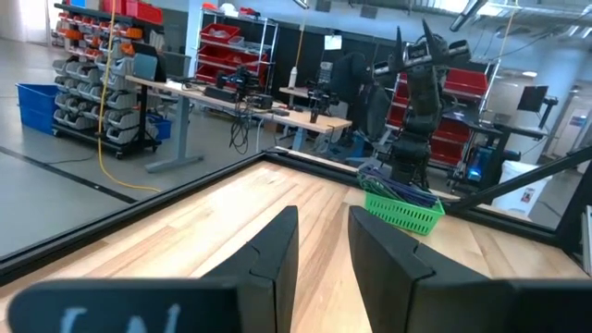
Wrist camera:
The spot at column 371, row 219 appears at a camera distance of nine centimetres.
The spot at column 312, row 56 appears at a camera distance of four hundred eighty-one centimetres.
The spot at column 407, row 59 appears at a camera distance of sixty centimetres.
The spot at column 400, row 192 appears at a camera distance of sixty centimetres.
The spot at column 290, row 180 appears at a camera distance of seventy-two centimetres.
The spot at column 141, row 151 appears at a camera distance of three hundred six centimetres.
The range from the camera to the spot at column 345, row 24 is four hundred eighty-one centimetres.
